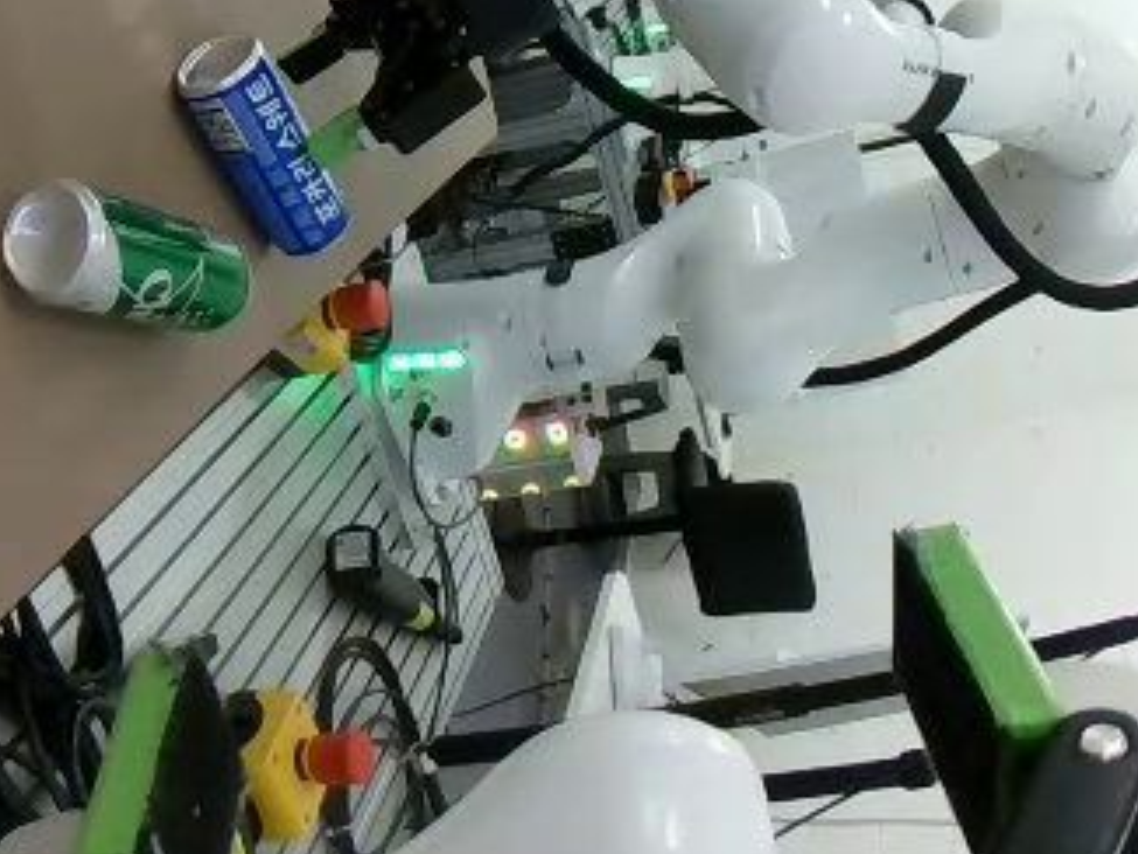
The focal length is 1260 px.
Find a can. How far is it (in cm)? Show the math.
Position in the image: (267, 141)
Edge pixels: (218, 170), (305, 127)
Size in the image = √((305 - 218)² + (170 - 127)²) = 97 px
Actual size ≈ 5.7 cm
Distance = focal length · actual size / size in the image = 1260 · 5.7 / 97 = 74.0 cm
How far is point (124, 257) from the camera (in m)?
0.511
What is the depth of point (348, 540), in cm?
104.8
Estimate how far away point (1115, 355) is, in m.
4.962
